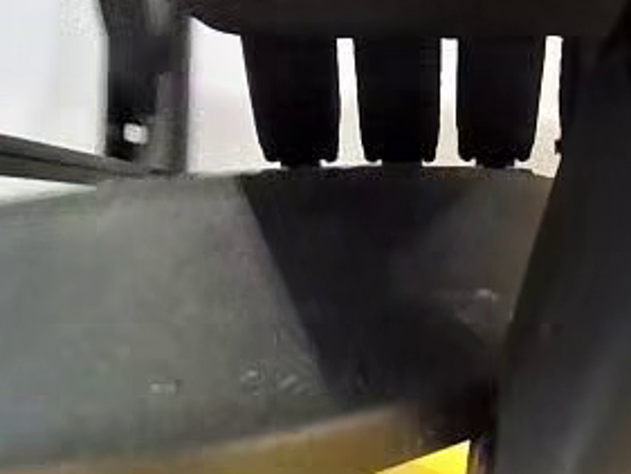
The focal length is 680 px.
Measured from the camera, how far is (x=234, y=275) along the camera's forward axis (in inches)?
4.19

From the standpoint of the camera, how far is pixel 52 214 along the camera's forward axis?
11.9 cm

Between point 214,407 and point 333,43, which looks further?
point 333,43

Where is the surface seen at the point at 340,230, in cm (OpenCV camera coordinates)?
(0.4, -0.1, 10.8)

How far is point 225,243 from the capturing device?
11.0 centimetres

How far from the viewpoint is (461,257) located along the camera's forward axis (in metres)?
0.10

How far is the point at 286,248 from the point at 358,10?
0.04 metres

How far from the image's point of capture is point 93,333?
0.11m

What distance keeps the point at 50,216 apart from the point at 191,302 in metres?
0.03

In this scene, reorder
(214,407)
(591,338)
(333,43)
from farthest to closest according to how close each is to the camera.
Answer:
1. (333,43)
2. (214,407)
3. (591,338)

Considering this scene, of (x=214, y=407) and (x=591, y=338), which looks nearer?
(x=591, y=338)

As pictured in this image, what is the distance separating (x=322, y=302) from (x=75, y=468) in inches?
1.47

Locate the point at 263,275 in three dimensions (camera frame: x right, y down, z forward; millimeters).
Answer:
(-7, 5, 105)

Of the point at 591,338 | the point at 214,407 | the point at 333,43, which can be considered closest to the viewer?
the point at 591,338

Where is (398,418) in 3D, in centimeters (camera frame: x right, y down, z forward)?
(1.1, 2.4, 9.2)

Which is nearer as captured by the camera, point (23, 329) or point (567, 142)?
point (567, 142)

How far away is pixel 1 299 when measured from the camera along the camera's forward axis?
0.11m

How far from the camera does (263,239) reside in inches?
4.30

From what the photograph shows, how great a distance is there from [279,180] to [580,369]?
6.2 centimetres

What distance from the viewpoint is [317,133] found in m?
0.15

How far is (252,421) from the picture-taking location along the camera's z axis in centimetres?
9.4
